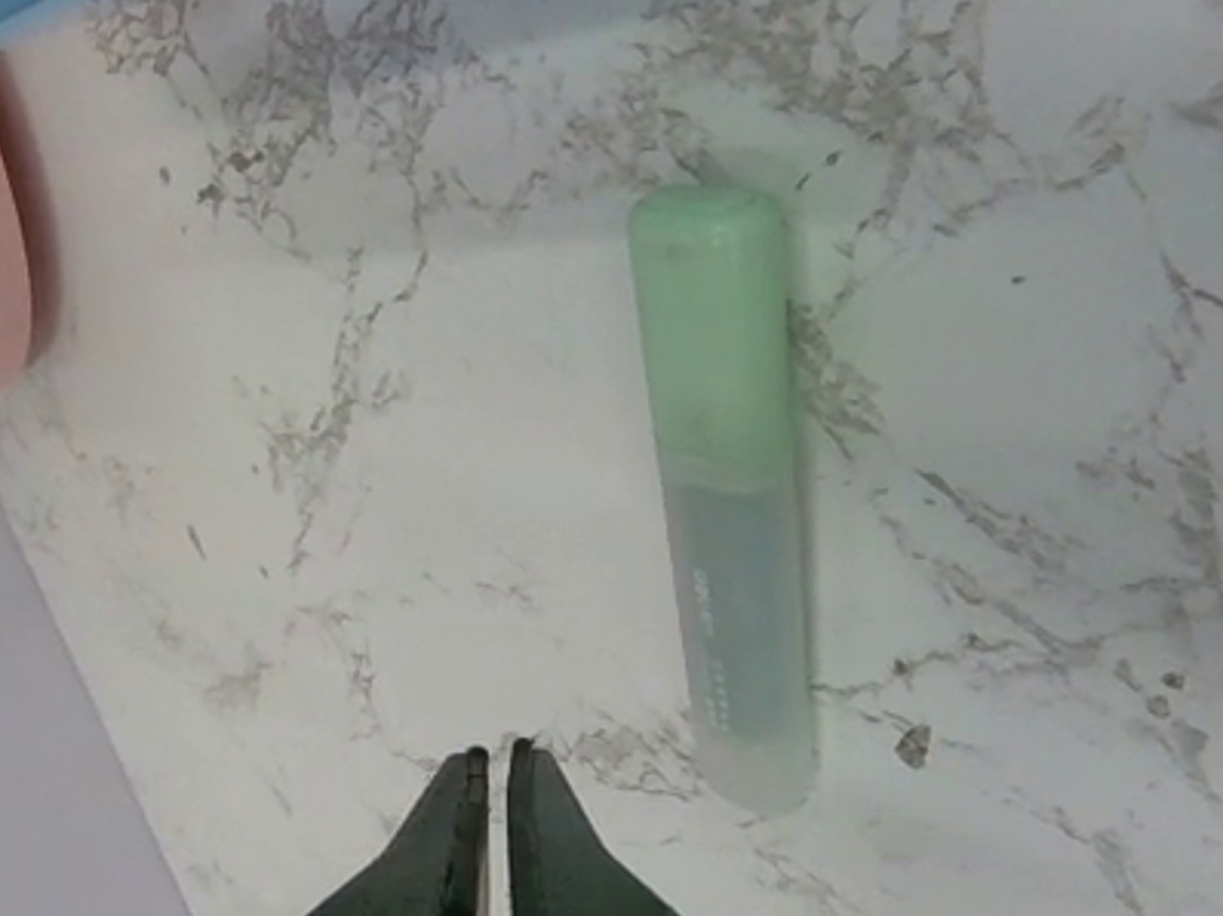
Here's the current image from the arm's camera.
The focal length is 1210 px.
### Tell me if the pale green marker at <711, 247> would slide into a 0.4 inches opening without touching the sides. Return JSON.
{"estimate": false}

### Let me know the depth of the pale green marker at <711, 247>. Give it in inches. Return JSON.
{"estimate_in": 7.0}

